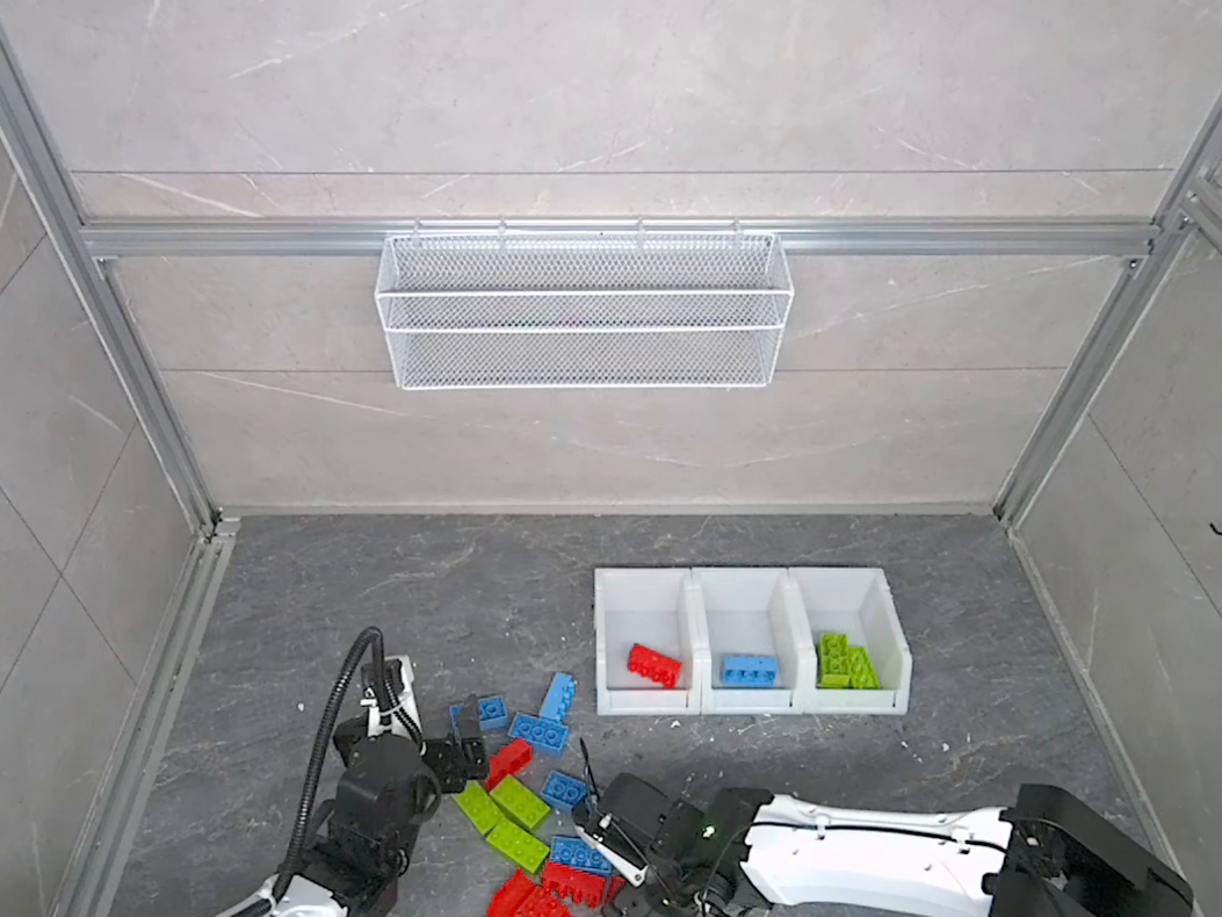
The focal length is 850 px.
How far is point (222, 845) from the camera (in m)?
0.917
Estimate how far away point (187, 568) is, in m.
1.239
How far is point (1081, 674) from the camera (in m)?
1.120
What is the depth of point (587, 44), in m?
0.797
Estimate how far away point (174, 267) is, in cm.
97.6
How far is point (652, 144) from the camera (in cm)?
87.1
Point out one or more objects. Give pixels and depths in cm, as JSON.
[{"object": "blue lego brick", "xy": [737, 669], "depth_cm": 103.6}, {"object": "green brick", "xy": [520, 803], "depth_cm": 92.9}, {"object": "white wire mesh basket", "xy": [732, 320], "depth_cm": 90.1}, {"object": "blue brick upright", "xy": [559, 700], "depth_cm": 99.9}, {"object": "blue brick studs down", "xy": [548, 737], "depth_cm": 97.6}, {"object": "green brick", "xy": [529, 852], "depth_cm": 89.4}]
